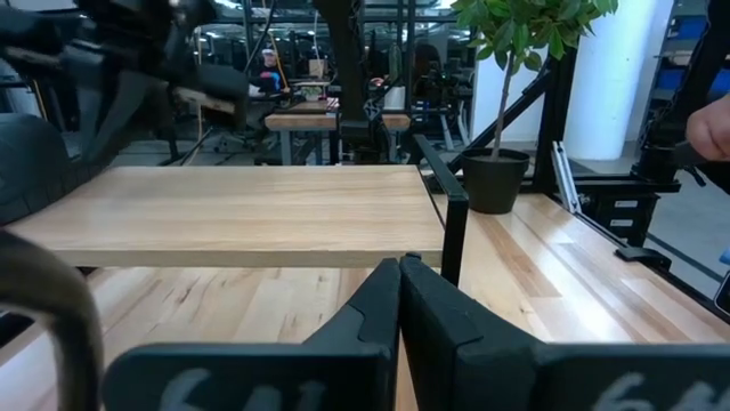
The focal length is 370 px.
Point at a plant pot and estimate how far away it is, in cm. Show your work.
Position in the image: (493, 177)
Edges: (496, 162), (496, 214)
Size in the image = 214 - 162 = 52 px
True size ≈ 9.2 cm
Depth = focal length * true size / size in the image = 370 * 9.2 / 52 = 65.5 cm
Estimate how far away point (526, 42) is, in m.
0.514
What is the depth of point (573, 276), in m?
0.449
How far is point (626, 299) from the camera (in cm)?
40.6
